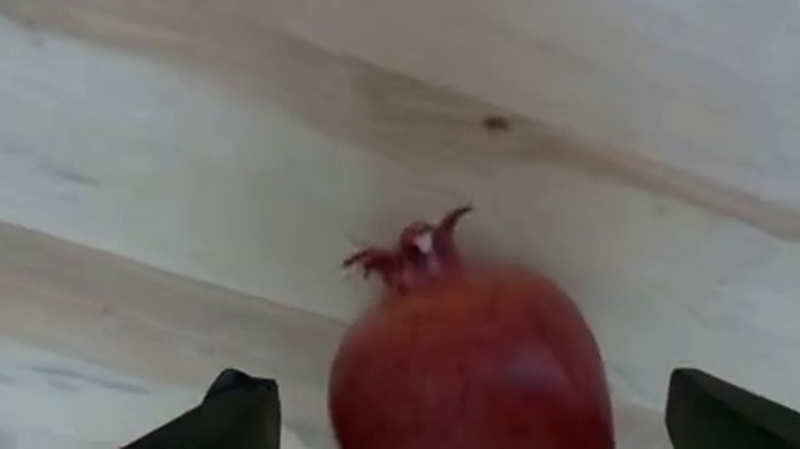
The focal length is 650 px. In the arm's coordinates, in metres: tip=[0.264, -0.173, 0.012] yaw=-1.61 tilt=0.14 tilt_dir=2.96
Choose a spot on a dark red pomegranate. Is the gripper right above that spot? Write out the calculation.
Dark red pomegranate: pixel (472, 409)
Where the gripper would land: (472, 392)
Gap right in the image ≈ 0.000 m
Gap up in the image ≈ 0.007 m, after correcting for the viewing angle (in raw pixels, the point is below the landing spot)
Image right, in the arm's axes = (cos(yaw), sin(yaw)) = (cos(-1.61), sin(-1.61)) = (-0.039, -0.999)
Image up, in the arm's axes = (-sin(yaw), cos(yaw)) = (0.999, -0.039)
Move = gap right × image right + gap up × image up = 0.000 × (-0.039, -0.999) + 0.007 × (0.999, -0.039) = (0.007, 0.000) m
Goal = tip + move = (0.264, -0.173) + (0.007, 0.000) = (0.271, -0.173) m
Length of the move = √(0.007² + 0.000²) = 0.007 m
Lined up (within 0.02 m)? 0.007 < 0.02, so yes
